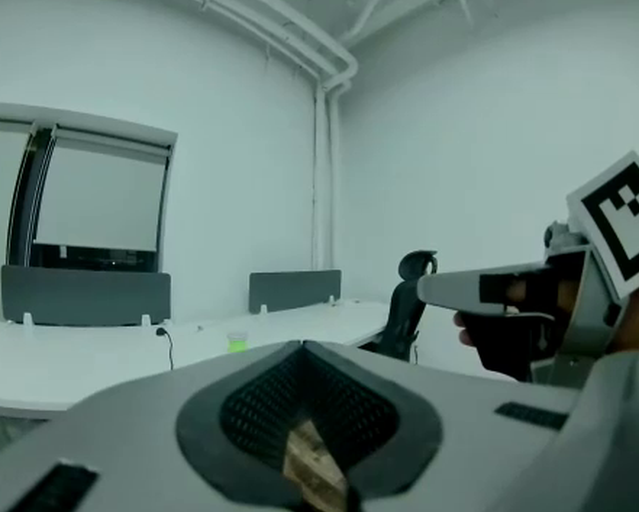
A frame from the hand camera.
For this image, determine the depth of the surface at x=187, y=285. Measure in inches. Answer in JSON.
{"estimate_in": 40.7}

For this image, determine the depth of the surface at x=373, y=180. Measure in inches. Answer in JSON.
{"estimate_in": 67.7}

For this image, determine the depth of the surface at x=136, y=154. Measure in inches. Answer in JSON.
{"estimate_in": 36.7}

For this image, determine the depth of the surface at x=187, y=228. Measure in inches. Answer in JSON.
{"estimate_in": 40.6}

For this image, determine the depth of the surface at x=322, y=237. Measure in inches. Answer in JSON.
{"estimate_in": 65.9}

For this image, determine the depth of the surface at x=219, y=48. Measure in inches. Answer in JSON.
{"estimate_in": 41.6}

